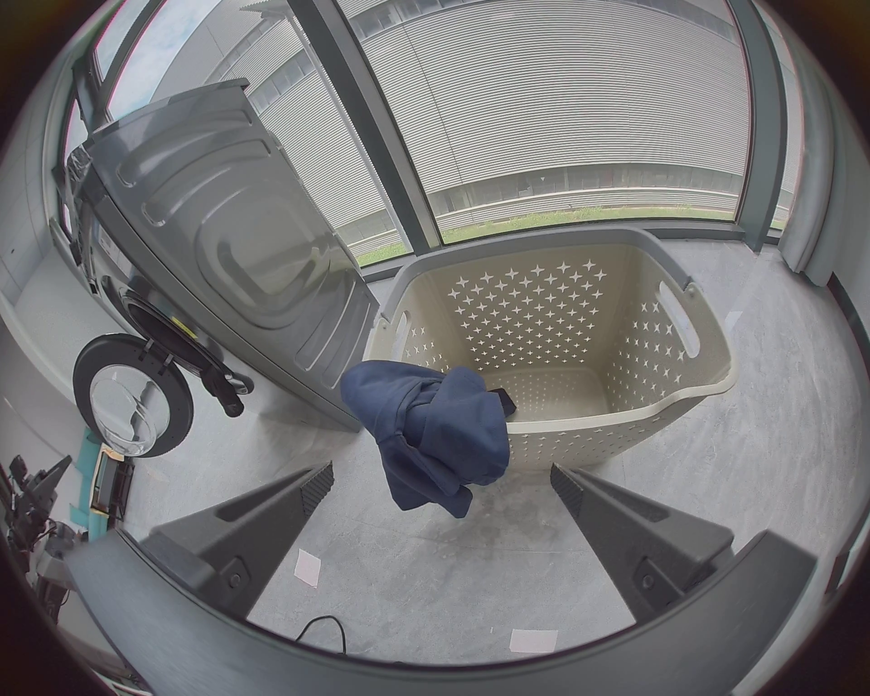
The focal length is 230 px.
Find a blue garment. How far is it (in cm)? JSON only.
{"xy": [439, 428], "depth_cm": 18.9}
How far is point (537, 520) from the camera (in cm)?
36.3
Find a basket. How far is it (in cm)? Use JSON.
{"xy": [602, 341], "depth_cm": 40.6}
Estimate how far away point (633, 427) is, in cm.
18.4
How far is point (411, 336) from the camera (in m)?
0.366
